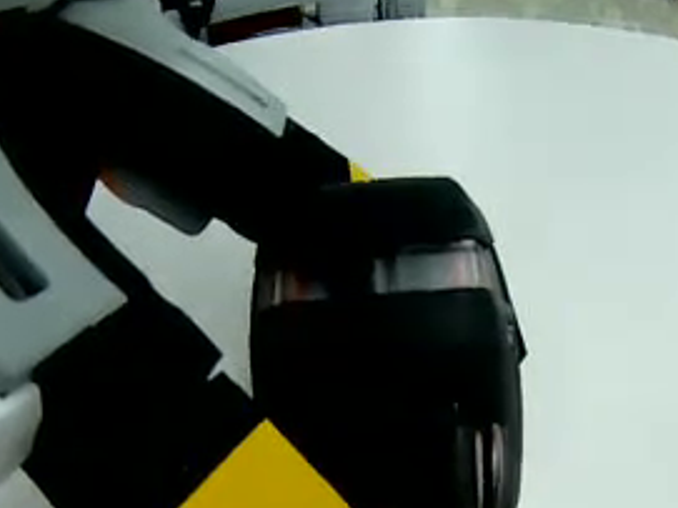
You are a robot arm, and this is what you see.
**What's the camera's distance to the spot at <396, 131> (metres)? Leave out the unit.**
0.283

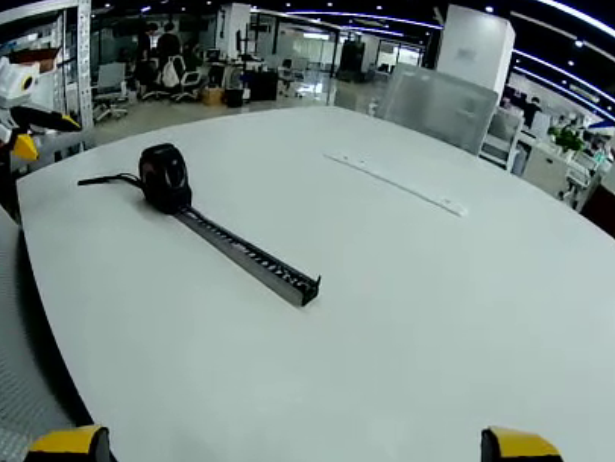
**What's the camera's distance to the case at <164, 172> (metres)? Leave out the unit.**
0.388

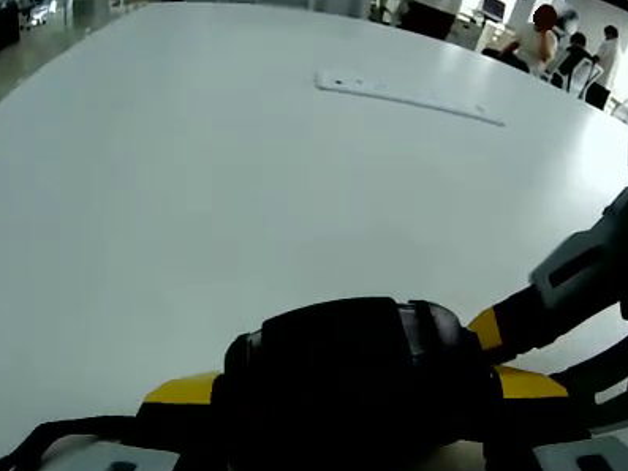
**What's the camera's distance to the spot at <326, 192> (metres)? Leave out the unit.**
0.242

